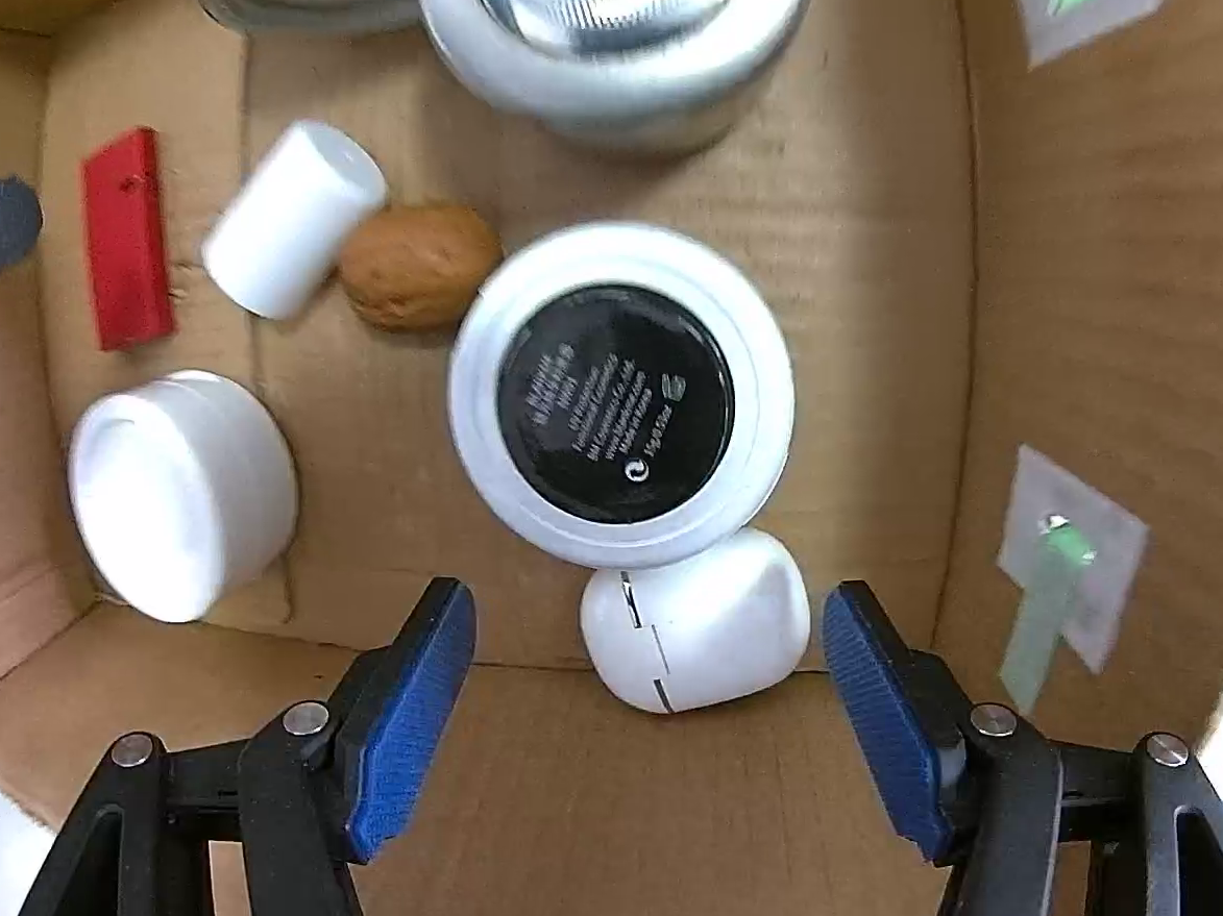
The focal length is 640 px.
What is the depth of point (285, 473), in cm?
17.9
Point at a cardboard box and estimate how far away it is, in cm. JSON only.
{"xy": [909, 146], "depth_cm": 14.4}
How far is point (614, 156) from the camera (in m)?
0.151
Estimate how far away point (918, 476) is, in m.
0.167
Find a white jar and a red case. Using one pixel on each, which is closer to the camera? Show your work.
White jar: at (619, 371), depth ≈ 13.1 cm
Red case: at (121, 178), depth ≈ 15.2 cm
Depths: 13.1 < 15.2
Closer to the camera: white jar
